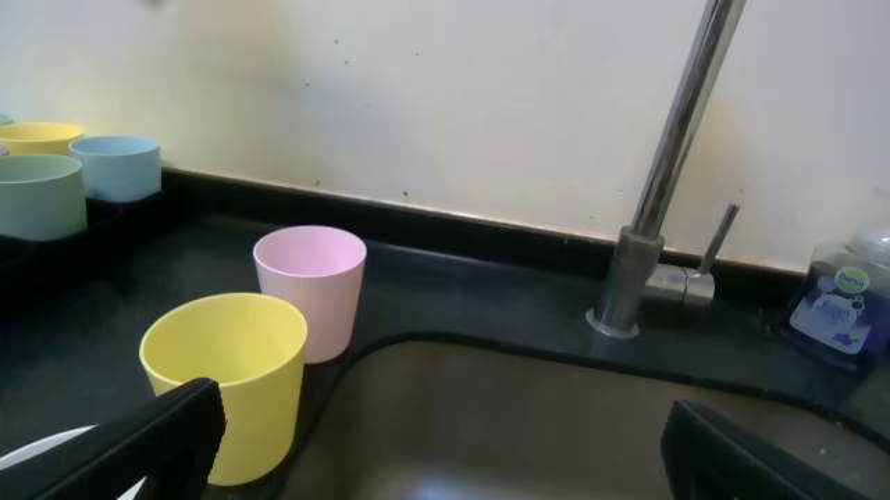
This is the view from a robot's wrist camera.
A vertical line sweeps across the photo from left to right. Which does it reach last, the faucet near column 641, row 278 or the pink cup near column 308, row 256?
the faucet
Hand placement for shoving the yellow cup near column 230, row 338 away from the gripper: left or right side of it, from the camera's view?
right
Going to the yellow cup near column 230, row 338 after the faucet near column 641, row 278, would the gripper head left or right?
left
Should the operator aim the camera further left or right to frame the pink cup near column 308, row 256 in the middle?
left
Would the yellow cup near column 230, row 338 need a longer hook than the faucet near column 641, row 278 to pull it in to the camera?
no
